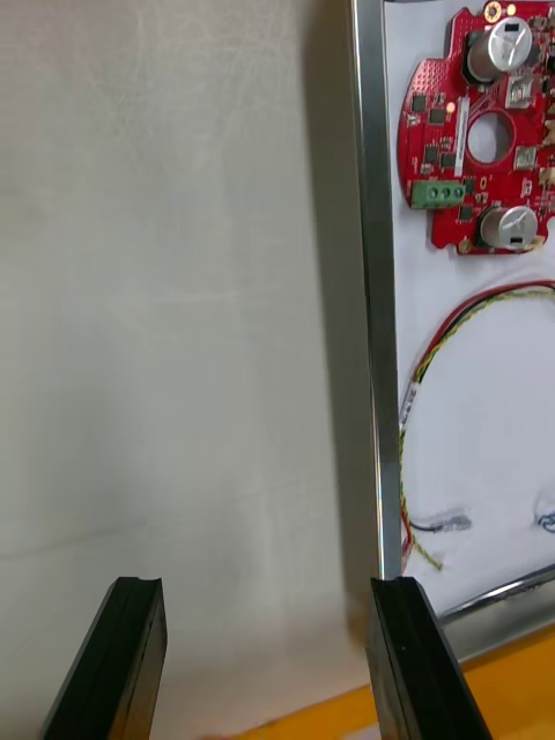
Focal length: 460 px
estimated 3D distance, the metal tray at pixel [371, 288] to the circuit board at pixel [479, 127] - 0.08 m.
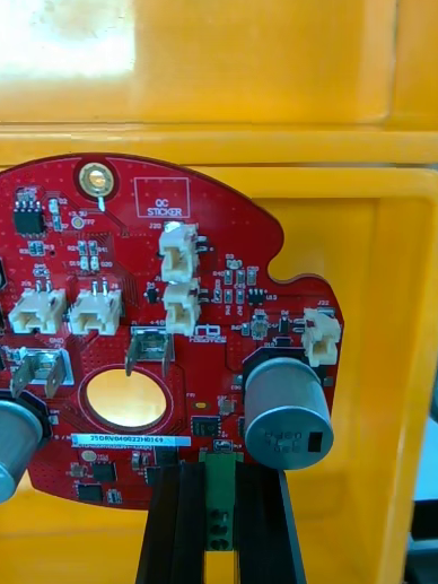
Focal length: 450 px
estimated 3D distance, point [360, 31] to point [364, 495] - 0.32 m.
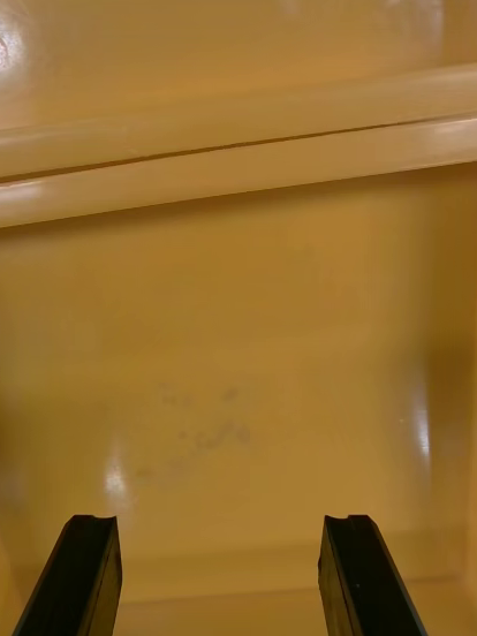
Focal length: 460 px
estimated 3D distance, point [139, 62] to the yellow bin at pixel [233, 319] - 0.13 m.
